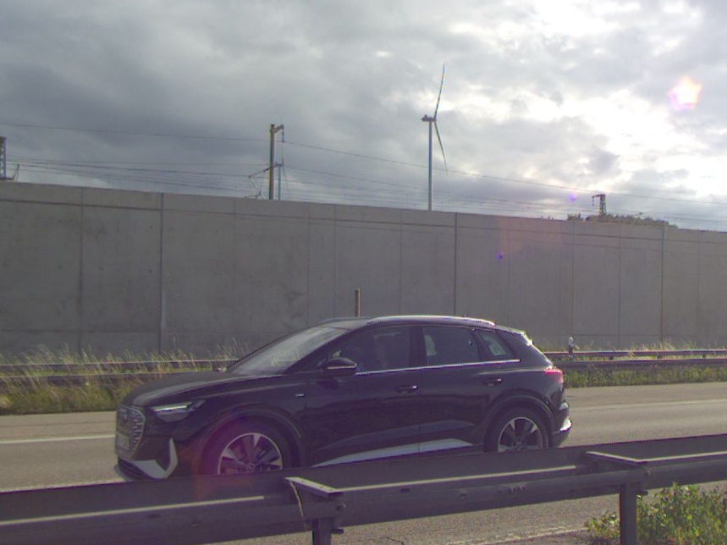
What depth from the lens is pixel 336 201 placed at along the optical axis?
26.9 metres

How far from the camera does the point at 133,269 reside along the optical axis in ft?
78.6

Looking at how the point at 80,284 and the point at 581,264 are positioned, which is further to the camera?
the point at 581,264

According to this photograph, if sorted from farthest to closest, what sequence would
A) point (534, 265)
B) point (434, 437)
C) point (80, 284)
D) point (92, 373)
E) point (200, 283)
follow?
point (534, 265), point (200, 283), point (80, 284), point (92, 373), point (434, 437)

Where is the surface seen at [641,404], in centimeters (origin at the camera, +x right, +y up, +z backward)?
(307, -140, -896)

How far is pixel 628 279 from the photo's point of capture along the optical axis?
107ft

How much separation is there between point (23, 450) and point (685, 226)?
98.4ft

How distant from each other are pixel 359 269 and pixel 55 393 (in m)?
11.9

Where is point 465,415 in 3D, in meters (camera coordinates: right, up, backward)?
(0.98, -1.32, -7.85)

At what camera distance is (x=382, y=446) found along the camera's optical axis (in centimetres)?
754

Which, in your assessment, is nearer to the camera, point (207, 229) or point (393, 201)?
point (207, 229)

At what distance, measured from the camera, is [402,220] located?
28.0 m

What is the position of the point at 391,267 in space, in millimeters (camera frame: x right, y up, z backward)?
(964, 132, -27691)

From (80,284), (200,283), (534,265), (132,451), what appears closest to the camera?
(132,451)

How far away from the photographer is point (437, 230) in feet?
93.8

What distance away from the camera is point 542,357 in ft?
28.4

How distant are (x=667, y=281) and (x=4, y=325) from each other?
24.5 metres

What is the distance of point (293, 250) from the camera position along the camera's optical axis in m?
26.2

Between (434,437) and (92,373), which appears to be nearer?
(434,437)

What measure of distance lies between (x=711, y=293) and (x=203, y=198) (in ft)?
72.1

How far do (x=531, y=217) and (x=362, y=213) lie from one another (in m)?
6.95

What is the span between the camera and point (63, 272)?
23.2 meters

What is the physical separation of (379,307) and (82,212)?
9.51 meters
